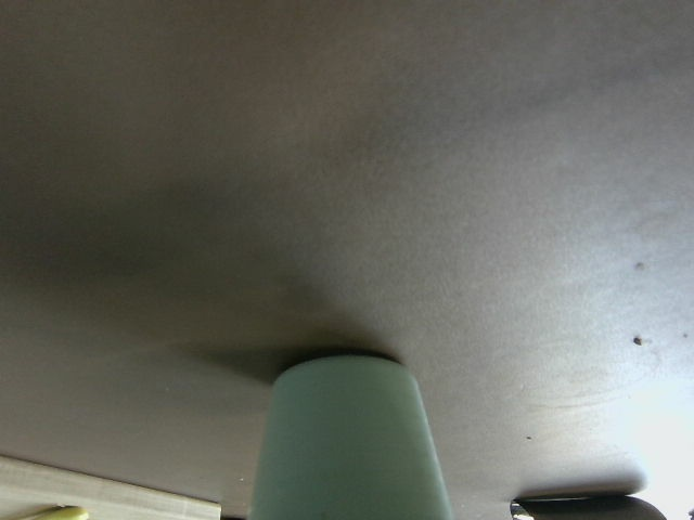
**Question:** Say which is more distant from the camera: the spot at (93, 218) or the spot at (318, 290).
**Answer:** spot at (318, 290)

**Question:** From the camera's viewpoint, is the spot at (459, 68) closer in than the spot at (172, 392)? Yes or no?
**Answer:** yes

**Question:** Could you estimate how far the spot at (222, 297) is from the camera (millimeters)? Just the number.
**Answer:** 147

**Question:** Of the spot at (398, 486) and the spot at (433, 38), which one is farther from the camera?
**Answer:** spot at (398, 486)

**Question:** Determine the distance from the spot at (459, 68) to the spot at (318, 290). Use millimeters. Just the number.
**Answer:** 78

